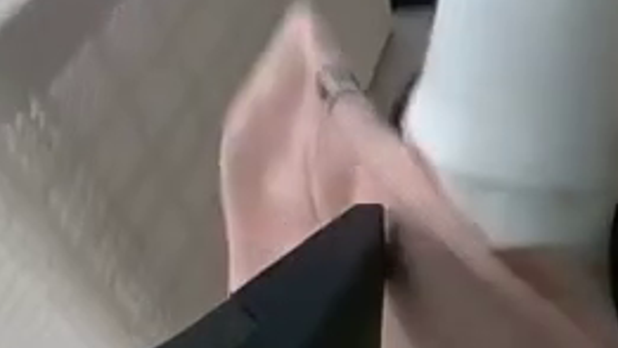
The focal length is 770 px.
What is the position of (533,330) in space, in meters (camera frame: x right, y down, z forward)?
(0.028, 0.019, 0.094)

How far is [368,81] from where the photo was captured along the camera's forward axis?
0.493m

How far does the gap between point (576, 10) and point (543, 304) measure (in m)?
0.036

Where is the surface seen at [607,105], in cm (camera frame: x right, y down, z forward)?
(3.6, -0.8, 9.0)

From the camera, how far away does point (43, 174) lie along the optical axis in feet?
0.748

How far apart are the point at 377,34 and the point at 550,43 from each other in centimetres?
42.3

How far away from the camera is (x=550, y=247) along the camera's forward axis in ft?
0.305

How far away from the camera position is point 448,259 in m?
0.093

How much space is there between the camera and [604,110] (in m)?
0.090

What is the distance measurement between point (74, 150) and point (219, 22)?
0.294 feet

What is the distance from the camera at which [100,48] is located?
0.770 feet

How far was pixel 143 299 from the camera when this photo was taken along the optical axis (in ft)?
0.919

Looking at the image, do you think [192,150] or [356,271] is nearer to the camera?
[356,271]

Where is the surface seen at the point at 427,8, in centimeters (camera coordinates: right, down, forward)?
(8.7, -12.1, 54.6)

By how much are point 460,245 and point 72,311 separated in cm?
20.6

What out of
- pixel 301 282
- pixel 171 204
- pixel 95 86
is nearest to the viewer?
pixel 301 282

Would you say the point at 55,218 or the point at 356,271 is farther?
the point at 55,218

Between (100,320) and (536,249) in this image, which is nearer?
(536,249)

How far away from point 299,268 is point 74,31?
160 millimetres

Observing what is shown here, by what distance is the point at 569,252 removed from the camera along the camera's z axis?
9.3 cm

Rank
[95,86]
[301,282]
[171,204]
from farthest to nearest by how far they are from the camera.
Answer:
[171,204]
[95,86]
[301,282]

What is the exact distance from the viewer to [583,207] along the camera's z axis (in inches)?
3.64

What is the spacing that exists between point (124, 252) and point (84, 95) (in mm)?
59
